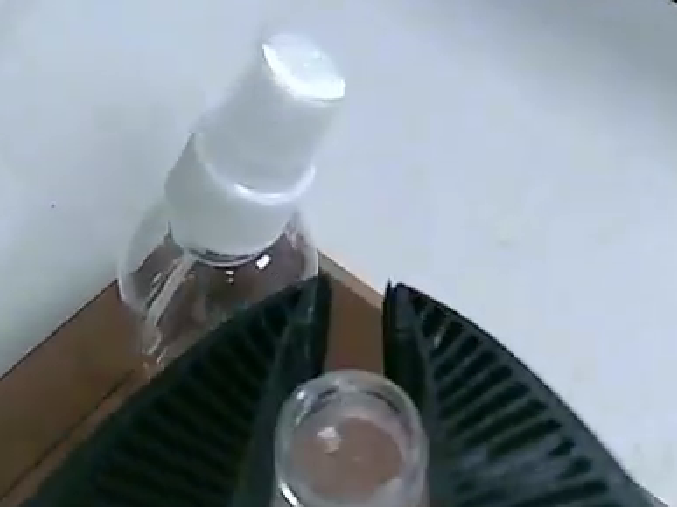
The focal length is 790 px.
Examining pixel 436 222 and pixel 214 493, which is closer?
pixel 214 493

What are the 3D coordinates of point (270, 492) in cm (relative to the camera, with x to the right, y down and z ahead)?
(-0.9, 3.2, 10.8)

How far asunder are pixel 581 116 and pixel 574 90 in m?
0.02

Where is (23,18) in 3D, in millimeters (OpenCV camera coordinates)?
(-129, -97, 330)

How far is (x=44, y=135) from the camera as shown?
0.30 m

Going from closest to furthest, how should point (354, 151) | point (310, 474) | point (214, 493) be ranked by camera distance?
point (214, 493)
point (310, 474)
point (354, 151)

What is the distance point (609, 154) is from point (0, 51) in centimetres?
25.5

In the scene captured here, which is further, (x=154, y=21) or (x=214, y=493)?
(x=154, y=21)

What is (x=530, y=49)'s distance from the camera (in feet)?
1.22

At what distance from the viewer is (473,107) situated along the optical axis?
0.34 m

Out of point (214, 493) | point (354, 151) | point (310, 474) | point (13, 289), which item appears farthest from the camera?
point (354, 151)

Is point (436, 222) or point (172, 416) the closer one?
point (172, 416)

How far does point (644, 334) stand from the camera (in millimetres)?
288

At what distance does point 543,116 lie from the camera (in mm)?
347

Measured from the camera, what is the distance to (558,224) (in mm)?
311

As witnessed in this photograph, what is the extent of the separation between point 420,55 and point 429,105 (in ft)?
0.11

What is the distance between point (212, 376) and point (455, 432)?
34mm

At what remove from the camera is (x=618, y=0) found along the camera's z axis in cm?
40.1

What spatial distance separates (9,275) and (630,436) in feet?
0.69

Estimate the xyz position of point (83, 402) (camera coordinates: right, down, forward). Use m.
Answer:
(-0.067, 0.039, 0.216)

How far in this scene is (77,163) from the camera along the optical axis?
29.1 cm

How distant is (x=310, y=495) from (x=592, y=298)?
20.6cm

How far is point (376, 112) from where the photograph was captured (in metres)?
0.33
